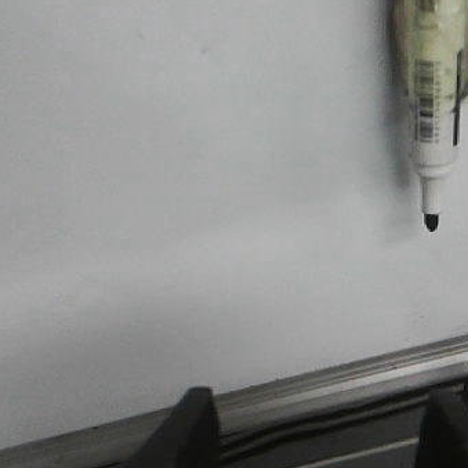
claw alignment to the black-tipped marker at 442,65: 3.6 cm to the right, then 5.2 cm up
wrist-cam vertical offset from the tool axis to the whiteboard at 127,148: 2.6 cm up
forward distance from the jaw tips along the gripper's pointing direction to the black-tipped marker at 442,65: 9.9 cm
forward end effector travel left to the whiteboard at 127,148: 10.8 cm
